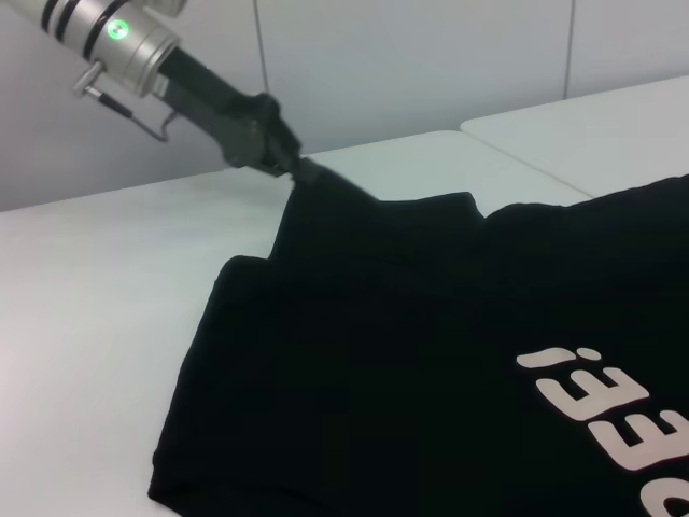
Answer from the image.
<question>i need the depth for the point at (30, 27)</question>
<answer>roughly 0.688 m</answer>
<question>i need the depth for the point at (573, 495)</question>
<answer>roughly 0.301 m</answer>
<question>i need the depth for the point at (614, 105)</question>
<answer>roughly 0.832 m</answer>
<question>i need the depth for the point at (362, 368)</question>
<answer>roughly 0.393 m</answer>
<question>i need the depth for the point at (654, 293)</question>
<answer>roughly 0.445 m</answer>
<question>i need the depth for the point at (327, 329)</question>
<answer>roughly 0.430 m</answer>
